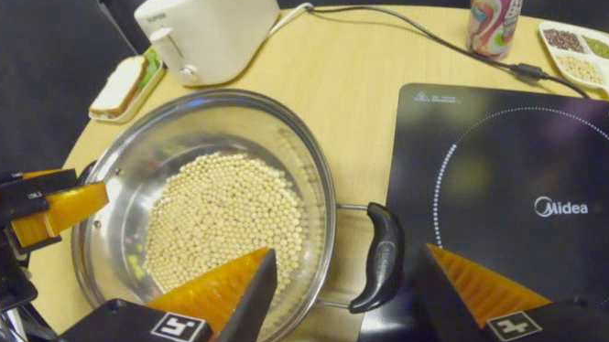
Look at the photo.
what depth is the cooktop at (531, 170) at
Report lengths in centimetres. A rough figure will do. 18 centimetres.
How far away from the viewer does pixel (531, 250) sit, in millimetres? 155 millimetres.
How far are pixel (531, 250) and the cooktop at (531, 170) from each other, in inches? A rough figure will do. 3 inches.
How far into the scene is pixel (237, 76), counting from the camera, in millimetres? 418 millimetres.
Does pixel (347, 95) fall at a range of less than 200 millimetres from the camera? Nope.
